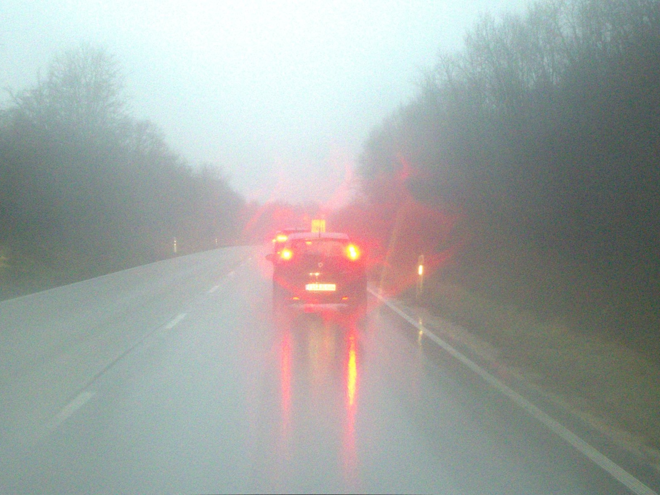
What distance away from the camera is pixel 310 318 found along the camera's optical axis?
23.9m

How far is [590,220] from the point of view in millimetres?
34089

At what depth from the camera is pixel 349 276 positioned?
23815mm

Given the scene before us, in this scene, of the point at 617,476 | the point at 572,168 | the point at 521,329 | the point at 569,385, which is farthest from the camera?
the point at 572,168

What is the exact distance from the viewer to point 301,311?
23.8 m

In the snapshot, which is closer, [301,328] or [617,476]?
[617,476]

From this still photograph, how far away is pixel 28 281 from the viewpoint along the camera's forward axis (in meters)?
30.8

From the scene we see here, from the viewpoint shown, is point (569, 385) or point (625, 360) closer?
point (569, 385)

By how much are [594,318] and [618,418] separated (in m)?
22.0

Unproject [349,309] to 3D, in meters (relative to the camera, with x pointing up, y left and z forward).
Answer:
(-1.04, -0.32, 23.87)

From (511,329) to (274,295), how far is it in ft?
14.6

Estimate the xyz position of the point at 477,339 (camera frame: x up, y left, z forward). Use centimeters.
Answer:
(-136, -220, 2112)

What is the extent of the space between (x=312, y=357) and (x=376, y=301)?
1448 mm

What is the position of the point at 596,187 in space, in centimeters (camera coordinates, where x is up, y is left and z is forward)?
(129, -578, 3074)

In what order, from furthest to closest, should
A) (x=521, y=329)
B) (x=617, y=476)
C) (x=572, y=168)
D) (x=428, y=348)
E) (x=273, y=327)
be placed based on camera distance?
1. (x=572, y=168)
2. (x=428, y=348)
3. (x=273, y=327)
4. (x=521, y=329)
5. (x=617, y=476)

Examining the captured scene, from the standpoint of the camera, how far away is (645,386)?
15062 millimetres

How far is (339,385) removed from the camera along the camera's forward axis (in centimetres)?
2392

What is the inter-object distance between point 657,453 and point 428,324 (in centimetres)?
2089

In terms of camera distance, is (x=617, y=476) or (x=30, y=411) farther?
(x=30, y=411)

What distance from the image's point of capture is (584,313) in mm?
33507

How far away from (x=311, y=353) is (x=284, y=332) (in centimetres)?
60

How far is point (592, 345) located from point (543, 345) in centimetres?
157

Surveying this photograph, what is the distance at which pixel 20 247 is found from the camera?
101 feet
